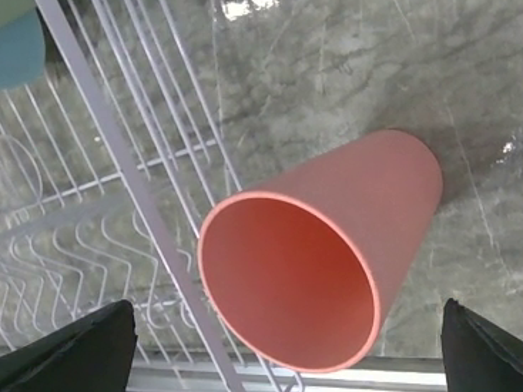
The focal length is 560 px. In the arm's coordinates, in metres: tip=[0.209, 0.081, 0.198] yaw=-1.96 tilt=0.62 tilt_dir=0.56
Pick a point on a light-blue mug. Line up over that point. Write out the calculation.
Light-blue mug: at (3, 60)
Where the gripper would land: (478, 121)
Gap right in the picture ~ -0.292 m
Gap up in the picture ~ 0.013 m
Picture right, in the arm's axes = (cos(yaw), sin(yaw)) = (cos(-1.96), sin(-1.96)) = (-0.379, -0.925)
Picture up, in the arm's axes = (-sin(yaw), cos(yaw)) = (0.925, -0.379)
Move = gap right * picture right + gap up * picture up = -0.292 * (-0.379, -0.925) + 0.013 * (0.925, -0.379) = (0.123, 0.265) m
Goal = tip + move = (0.209, 0.081) + (0.123, 0.265) = (0.332, 0.346) m
Length of the move = sqrt(0.123**2 + 0.265**2) = 0.292 m
Lined up before the move (within 0.02 m)? 0.292 >= 0.02, so no
